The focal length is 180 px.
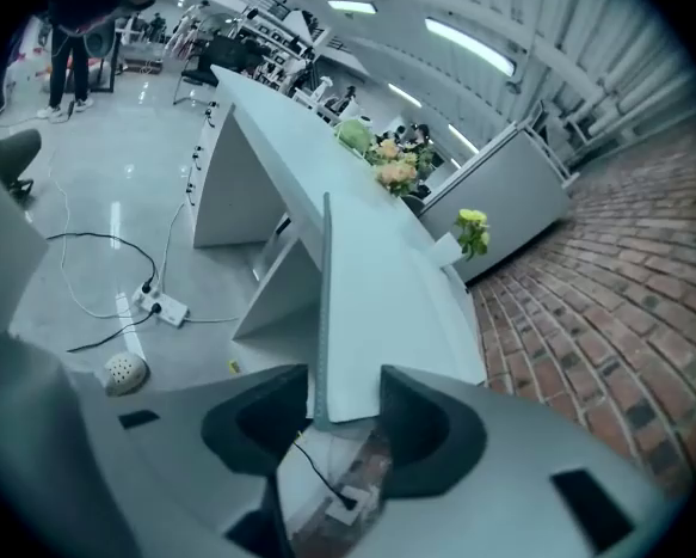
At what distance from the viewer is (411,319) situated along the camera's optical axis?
0.15m

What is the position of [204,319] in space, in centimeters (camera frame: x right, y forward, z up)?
(-58.5, 61.5, -16.9)

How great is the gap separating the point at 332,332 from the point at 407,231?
1.186 ft

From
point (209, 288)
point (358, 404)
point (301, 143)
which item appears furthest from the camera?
point (209, 288)

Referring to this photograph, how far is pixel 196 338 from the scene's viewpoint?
55.0 centimetres

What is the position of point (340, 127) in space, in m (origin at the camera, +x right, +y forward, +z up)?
(-0.024, 0.555, 0.567)

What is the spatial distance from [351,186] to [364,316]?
262 millimetres

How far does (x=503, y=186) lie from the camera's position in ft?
2.40

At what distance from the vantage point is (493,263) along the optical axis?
2.842 ft

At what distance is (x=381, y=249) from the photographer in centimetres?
19.4

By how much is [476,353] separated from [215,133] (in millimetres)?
899

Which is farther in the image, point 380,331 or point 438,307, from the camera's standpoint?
point 438,307

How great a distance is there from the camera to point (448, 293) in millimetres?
308

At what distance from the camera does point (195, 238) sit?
692mm

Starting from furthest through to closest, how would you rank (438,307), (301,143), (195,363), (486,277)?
(486,277), (195,363), (301,143), (438,307)

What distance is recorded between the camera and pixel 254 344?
2.117 feet

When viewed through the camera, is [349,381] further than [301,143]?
No

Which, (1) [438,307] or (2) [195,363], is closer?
(1) [438,307]

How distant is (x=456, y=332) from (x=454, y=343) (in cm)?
3.3

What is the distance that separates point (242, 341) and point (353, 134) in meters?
0.91

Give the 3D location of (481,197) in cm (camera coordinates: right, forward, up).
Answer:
(73.1, 80.7, 43.9)

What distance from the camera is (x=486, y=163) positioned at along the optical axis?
735mm

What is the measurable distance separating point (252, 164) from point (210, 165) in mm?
160
